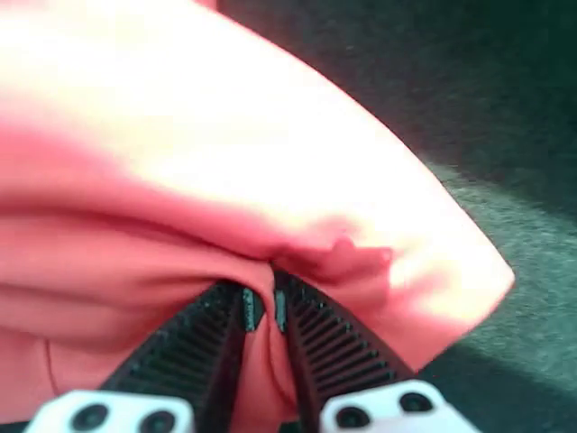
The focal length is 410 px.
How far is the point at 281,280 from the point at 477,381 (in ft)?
0.387

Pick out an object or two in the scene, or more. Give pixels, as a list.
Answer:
- red shirt (225, 161)

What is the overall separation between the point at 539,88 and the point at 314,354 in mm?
127

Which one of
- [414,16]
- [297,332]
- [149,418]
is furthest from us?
[414,16]

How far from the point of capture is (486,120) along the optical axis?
0.490 feet

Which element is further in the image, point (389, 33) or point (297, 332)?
point (389, 33)

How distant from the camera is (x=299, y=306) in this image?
0.111 meters

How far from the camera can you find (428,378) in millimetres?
184

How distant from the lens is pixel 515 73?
14.6 cm

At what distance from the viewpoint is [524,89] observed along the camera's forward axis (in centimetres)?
14.7

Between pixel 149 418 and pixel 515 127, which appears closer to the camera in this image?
pixel 149 418

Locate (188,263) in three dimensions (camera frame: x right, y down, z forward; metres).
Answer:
(-0.028, 0.015, 0.120)

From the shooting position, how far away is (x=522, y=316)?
0.565 feet

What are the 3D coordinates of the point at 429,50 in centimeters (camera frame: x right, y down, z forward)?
(5.0, -5.6, 14.3)

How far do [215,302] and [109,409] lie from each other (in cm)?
4.3

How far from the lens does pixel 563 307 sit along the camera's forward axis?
171mm

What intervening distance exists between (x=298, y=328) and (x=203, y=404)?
0.103 ft

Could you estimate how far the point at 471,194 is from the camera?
0.516 ft
